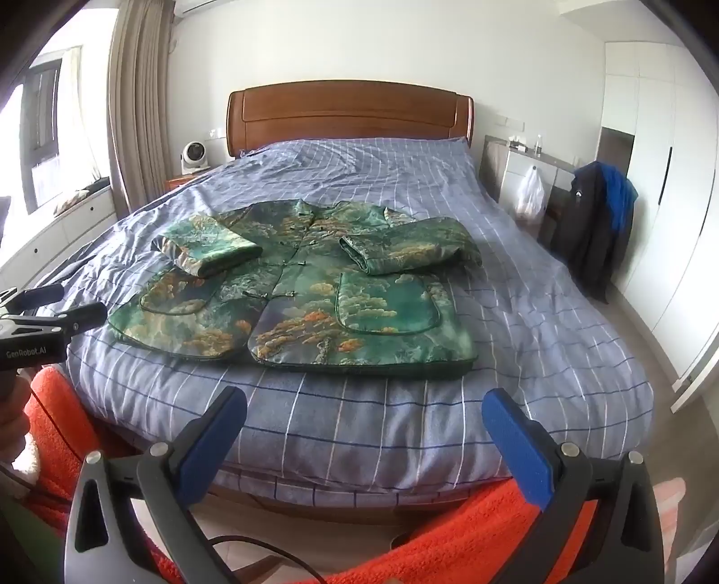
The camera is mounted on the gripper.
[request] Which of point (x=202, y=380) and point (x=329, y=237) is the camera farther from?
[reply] point (x=329, y=237)
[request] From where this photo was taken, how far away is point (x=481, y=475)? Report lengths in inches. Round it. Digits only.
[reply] 10
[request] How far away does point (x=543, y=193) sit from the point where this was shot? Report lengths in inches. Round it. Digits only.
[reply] 67
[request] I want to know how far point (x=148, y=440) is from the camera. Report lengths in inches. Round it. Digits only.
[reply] 11
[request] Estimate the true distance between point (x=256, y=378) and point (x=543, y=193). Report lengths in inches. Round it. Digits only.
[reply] 91
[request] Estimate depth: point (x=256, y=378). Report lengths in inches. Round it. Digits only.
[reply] 13
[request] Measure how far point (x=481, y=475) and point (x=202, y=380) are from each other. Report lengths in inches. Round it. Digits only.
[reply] 15
